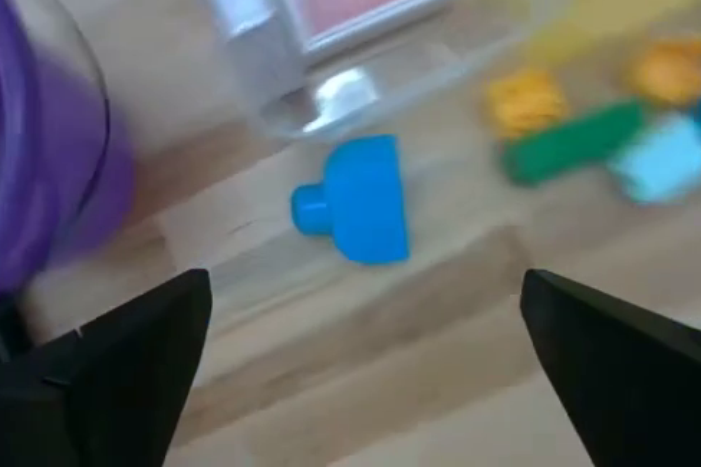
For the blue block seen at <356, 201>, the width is 5.8cm.
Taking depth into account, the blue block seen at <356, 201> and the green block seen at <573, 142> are 11.0cm apart.
